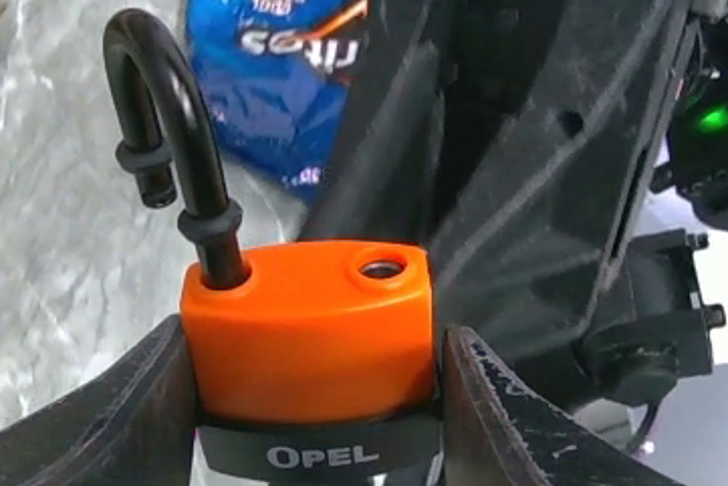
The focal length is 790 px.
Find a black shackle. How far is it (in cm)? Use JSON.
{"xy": [150, 75], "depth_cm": 11.2}
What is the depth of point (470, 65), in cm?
20.5
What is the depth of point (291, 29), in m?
0.528
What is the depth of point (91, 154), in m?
0.440
